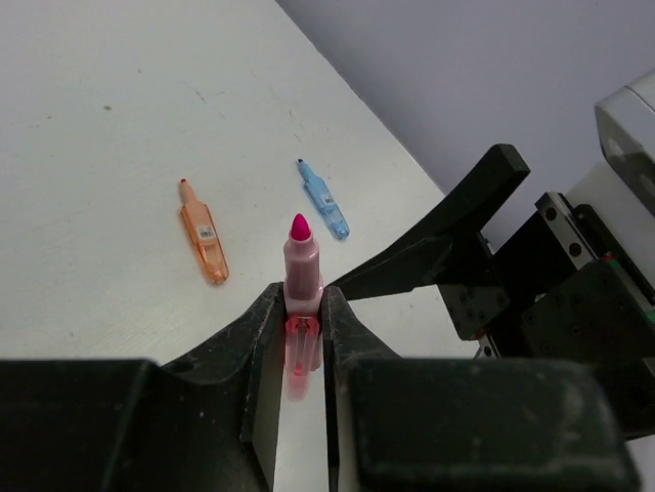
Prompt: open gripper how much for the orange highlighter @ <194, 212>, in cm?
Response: 2.4 centimetres

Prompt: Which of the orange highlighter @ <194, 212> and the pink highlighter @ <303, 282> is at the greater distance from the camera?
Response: The orange highlighter is further.

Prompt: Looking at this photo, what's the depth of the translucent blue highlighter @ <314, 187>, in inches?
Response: Roughly 19.5 inches.

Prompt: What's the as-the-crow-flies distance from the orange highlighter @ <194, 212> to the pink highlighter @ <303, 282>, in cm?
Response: 29.6 centimetres

